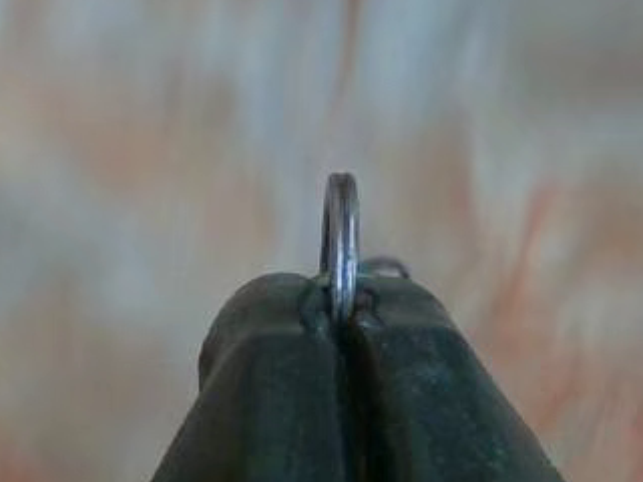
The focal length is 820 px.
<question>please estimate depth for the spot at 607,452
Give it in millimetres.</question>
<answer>The depth is 278 millimetres.</answer>
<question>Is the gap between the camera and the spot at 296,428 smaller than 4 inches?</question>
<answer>Yes.</answer>
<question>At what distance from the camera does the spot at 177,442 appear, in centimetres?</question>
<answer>Roughly 6.6 centimetres from the viewpoint.</answer>
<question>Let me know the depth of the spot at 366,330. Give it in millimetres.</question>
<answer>That's 75 millimetres.</answer>
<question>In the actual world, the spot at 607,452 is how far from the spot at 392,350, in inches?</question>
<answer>~9.2 inches</answer>
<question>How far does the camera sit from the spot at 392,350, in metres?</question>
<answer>About 0.071 metres from the camera.</answer>
